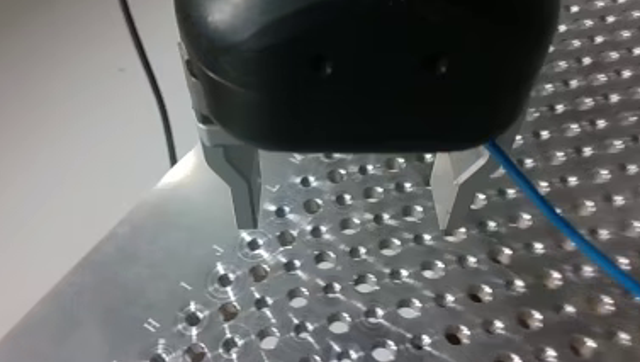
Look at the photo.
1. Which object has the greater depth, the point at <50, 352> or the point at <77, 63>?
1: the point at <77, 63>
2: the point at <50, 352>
1
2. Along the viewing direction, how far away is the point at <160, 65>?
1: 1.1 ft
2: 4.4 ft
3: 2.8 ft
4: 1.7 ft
2
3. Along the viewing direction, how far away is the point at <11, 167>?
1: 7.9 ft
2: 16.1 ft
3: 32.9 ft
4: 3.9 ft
4
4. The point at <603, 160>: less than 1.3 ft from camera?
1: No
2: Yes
2
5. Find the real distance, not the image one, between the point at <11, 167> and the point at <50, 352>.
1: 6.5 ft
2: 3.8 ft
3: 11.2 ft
2
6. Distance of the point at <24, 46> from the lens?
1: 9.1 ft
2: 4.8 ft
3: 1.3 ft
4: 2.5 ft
2
